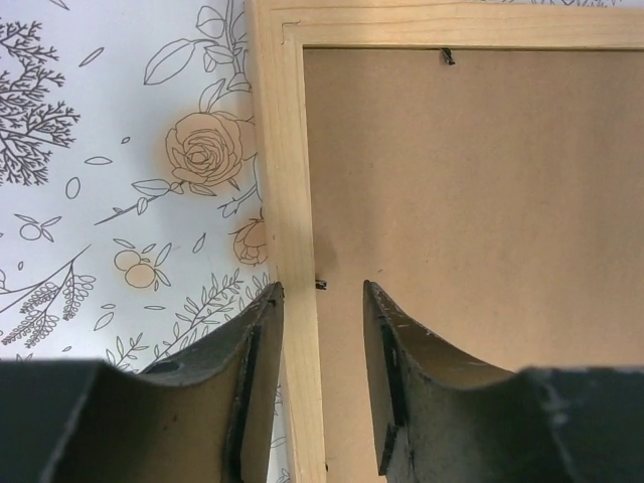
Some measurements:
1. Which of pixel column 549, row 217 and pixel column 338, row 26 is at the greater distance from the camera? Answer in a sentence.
Pixel column 549, row 217 is farther.
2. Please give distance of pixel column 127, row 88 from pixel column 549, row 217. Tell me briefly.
Straight line: 0.198 m.
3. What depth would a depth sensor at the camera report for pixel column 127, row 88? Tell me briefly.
Looks like 0.126 m.
